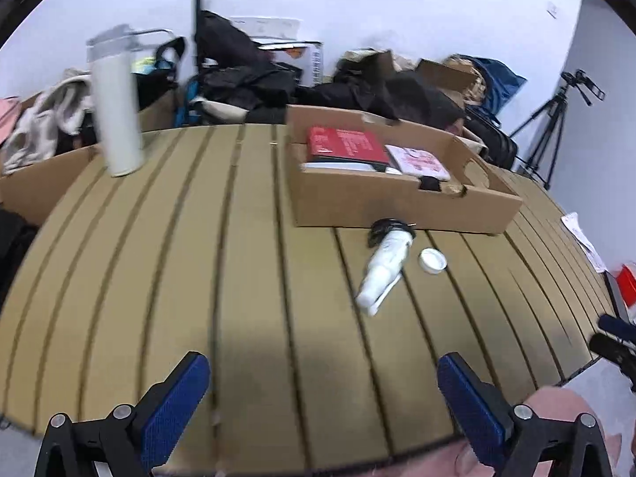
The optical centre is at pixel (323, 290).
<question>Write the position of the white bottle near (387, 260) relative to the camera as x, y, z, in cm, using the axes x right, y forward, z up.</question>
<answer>(5.8, 23.5, 1.3)</answer>
